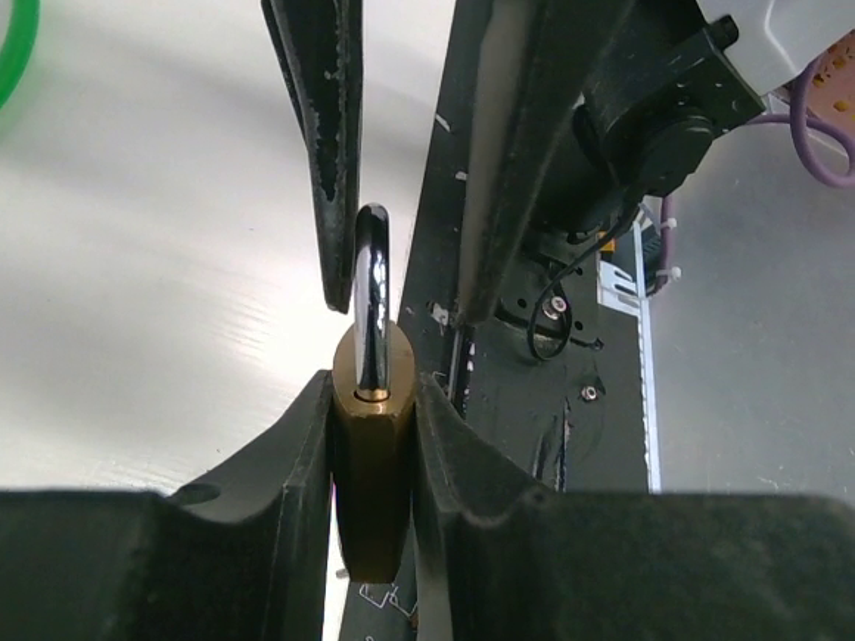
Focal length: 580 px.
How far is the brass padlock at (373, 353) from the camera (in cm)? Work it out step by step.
Physical size ≈ 7.6 cm
Edge pixels: (373, 205), (373, 582)
Size in the image = 582 - 205 = 377 px
Depth = focal length × physical size / size in the image = 580 × 7.6 / 377 = 11.7 cm
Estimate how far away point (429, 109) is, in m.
0.39
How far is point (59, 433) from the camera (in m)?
0.23
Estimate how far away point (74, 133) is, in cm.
28.1
